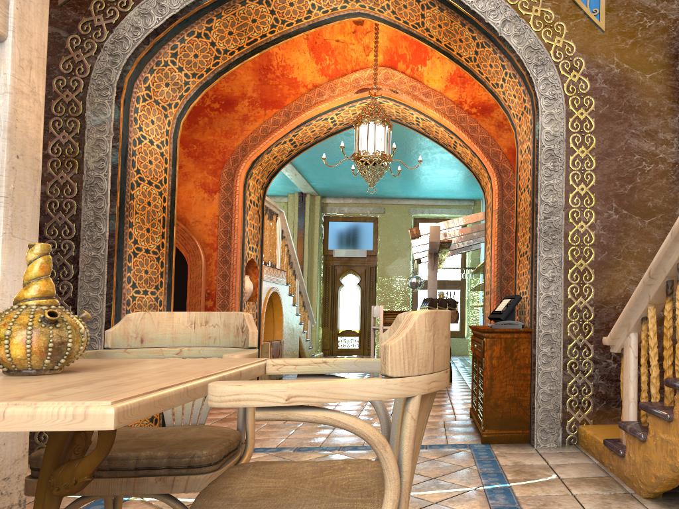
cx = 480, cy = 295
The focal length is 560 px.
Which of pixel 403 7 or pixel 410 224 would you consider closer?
pixel 403 7

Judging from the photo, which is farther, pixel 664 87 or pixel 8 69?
pixel 664 87

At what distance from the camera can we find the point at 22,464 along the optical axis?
2854 mm

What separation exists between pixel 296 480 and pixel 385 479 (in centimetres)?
48

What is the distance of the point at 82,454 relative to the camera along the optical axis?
5.52ft

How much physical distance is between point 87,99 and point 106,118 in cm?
22

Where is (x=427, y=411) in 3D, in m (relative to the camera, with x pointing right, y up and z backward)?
(-0.13, -0.32, -1.55)

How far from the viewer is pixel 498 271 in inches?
322

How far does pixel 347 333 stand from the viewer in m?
15.9

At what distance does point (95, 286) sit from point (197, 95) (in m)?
2.38

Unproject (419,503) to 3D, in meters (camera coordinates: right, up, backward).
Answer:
(-0.32, -1.28, -3.47)

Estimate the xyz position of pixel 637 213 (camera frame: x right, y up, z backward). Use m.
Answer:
(1.47, 0.75, -5.17)

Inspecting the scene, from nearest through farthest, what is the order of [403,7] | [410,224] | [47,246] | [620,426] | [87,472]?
[87,472], [47,246], [620,426], [403,7], [410,224]

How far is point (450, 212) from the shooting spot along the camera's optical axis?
1600 cm

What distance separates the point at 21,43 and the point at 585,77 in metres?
4.09

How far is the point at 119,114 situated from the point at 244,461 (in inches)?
156

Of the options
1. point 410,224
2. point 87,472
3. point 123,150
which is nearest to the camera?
point 87,472

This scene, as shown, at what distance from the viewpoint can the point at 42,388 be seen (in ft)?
3.83

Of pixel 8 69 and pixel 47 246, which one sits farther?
pixel 8 69

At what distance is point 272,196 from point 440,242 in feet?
27.5

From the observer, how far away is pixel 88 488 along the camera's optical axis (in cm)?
196

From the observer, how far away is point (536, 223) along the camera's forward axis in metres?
5.08

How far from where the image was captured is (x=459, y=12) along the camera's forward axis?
17.0 feet
